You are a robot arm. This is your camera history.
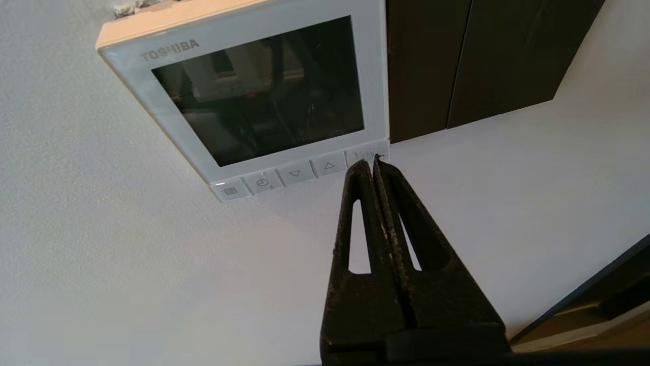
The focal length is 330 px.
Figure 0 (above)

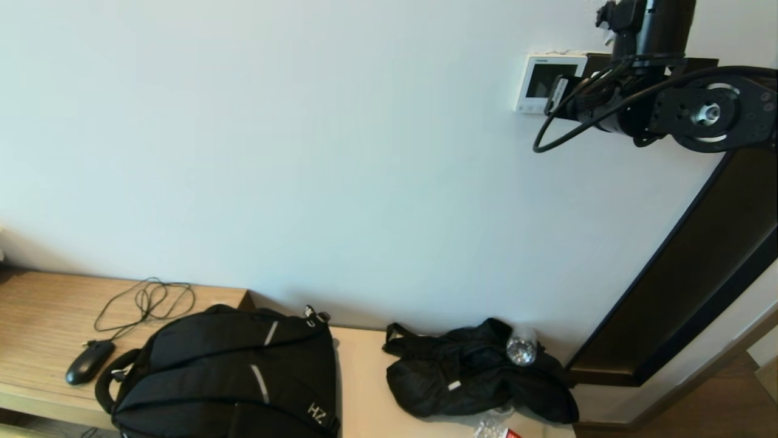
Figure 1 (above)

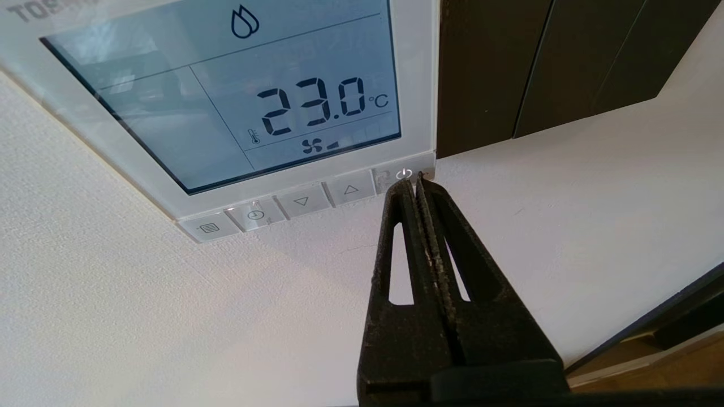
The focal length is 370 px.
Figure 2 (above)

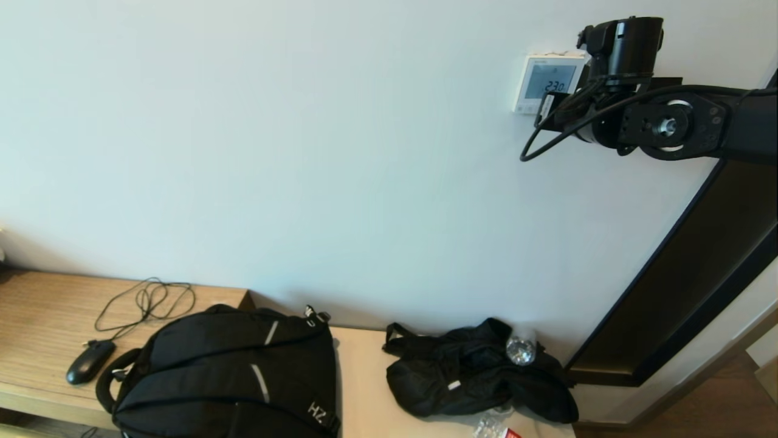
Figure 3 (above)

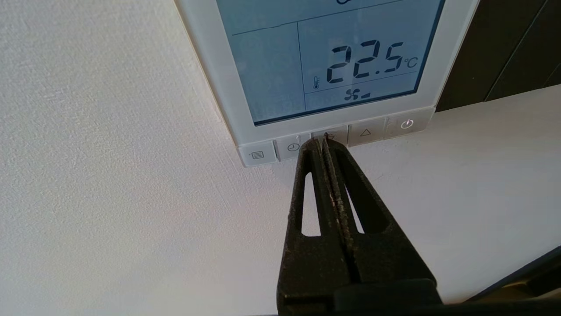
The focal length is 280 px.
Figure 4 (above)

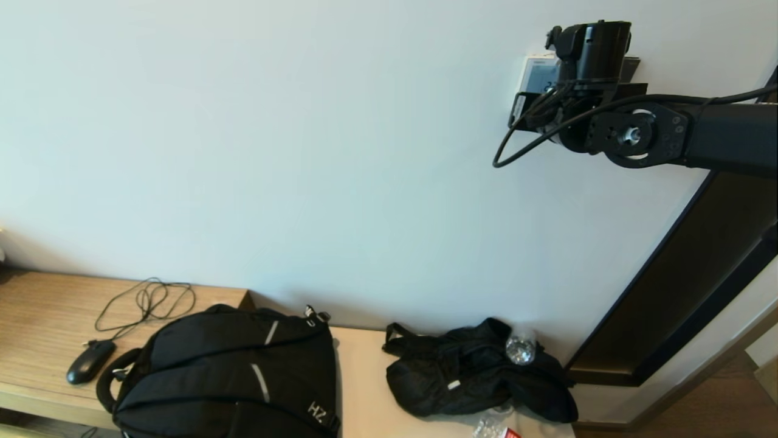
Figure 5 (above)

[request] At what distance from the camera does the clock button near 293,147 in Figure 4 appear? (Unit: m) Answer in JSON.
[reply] {"result_m": 0.119}
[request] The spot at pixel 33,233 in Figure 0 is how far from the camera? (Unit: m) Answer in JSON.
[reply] {"result_m": 0.193}
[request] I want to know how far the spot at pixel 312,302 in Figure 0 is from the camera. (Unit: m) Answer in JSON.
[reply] {"result_m": 0.340}
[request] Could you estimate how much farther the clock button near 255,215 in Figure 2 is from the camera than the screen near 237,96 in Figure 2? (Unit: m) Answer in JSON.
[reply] {"result_m": 0.035}
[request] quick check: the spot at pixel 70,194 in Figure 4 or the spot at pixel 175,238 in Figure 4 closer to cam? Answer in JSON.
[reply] {"result": "spot at pixel 70,194 in Figure 4"}
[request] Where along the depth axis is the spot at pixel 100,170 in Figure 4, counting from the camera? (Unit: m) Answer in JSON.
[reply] {"result_m": 0.152}
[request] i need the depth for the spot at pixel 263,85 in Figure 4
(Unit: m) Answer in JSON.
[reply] {"result_m": 0.092}
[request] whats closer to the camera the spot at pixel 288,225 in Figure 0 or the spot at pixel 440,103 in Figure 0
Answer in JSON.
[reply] {"result": "spot at pixel 440,103 in Figure 0"}
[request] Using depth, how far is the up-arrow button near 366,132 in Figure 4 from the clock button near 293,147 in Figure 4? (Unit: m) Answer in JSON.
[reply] {"result_m": 0.031}
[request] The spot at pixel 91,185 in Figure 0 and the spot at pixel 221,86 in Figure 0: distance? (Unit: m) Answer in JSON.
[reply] {"result_m": 0.116}
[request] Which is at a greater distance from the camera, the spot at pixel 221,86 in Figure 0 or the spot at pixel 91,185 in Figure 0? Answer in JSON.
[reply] {"result": "spot at pixel 91,185 in Figure 0"}
